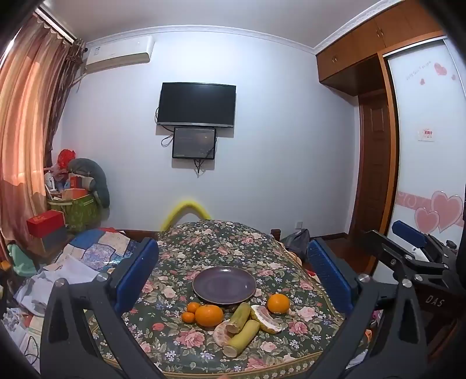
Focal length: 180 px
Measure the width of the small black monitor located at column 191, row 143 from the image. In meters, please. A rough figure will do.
0.39
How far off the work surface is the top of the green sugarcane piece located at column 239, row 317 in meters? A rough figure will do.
0.06
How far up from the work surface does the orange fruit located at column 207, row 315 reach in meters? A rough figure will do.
0.05
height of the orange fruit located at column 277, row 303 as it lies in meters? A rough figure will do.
0.04
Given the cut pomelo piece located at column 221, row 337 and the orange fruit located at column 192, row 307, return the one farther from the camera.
orange fruit
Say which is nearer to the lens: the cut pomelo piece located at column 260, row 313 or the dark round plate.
cut pomelo piece
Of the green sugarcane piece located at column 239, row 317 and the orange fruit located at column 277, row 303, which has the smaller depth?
green sugarcane piece
